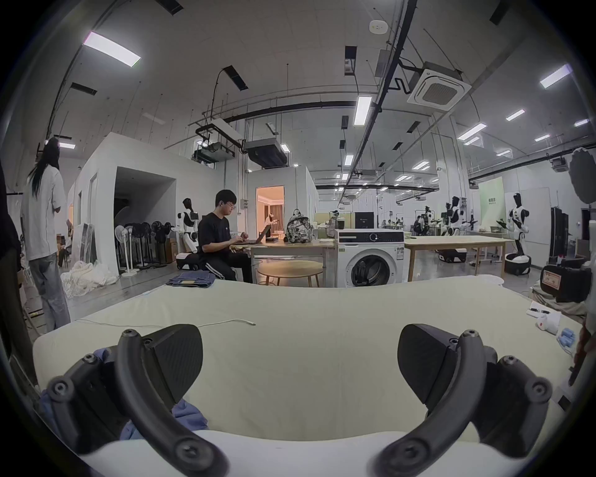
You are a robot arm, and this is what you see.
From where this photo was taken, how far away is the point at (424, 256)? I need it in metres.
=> Its depth is about 4.497 metres.
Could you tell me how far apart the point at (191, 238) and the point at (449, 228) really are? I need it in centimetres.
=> Best guess: 611.5 centimetres.
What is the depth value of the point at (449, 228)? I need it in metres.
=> I'd estimate 3.387 metres.
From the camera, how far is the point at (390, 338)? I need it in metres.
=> I'd say 0.444 metres.
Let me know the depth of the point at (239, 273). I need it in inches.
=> Roughly 81.9 inches from the viewpoint.
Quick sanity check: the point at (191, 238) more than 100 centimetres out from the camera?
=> yes
